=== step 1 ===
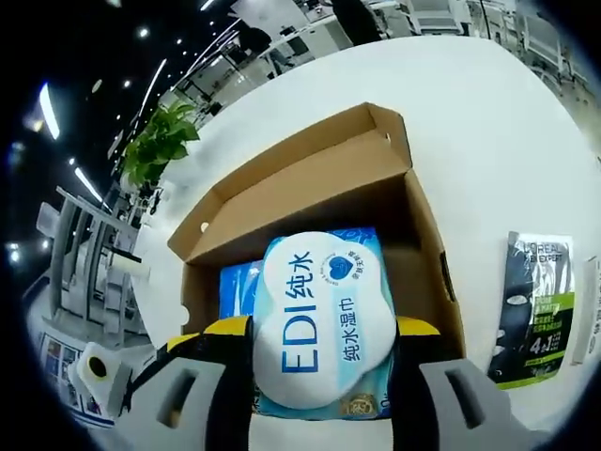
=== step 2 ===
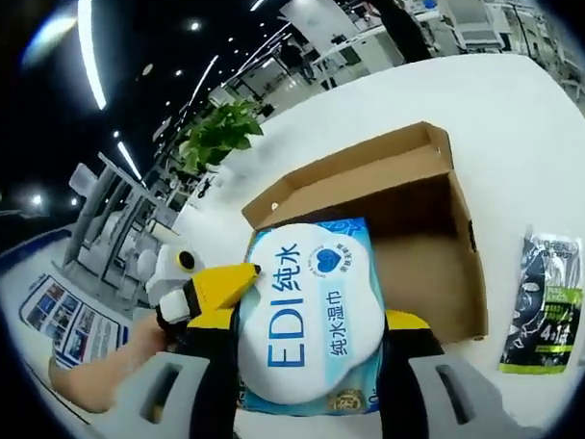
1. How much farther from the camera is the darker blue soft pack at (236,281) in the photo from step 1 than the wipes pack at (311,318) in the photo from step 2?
130 mm
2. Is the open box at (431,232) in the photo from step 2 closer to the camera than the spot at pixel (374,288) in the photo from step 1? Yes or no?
No
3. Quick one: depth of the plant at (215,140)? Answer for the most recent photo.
668 mm
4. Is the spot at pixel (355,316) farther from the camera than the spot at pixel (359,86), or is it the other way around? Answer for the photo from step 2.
The spot at pixel (359,86)
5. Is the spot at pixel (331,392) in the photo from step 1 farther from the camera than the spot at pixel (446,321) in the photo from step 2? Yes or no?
No
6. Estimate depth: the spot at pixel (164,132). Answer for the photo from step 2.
4654 mm
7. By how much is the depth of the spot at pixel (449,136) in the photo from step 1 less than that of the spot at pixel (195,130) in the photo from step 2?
465 mm
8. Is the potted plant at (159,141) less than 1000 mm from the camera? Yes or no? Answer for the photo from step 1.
Yes
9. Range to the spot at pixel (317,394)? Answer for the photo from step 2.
63 mm
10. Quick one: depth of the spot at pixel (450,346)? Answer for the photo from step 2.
130 mm
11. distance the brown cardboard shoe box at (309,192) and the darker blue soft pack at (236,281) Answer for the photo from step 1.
135 mm
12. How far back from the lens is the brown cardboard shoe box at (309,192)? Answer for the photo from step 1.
176 mm
